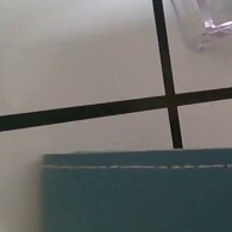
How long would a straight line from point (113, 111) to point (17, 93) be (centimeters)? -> 2.9 cm
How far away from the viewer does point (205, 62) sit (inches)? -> 6.4 in
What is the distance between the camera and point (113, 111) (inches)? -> 5.6 in
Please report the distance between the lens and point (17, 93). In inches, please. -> 5.1 in
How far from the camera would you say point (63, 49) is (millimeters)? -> 136 mm
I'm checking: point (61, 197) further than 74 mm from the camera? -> yes
